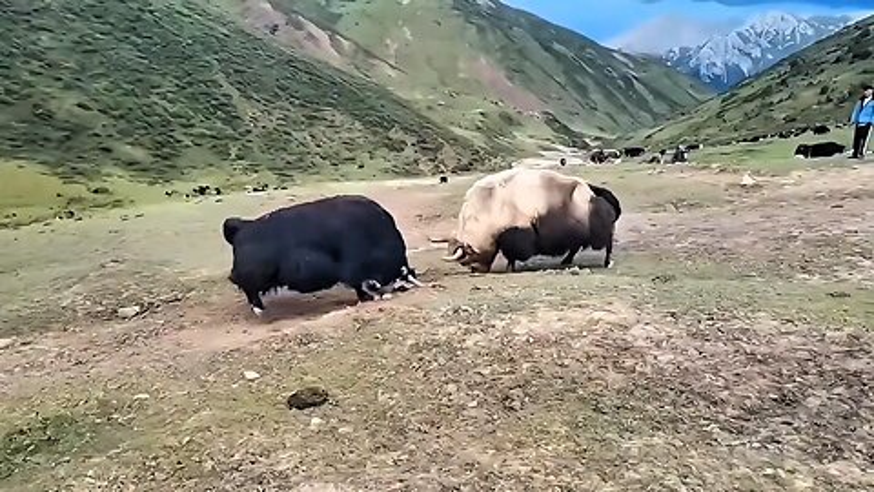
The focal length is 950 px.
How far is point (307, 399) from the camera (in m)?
6.875
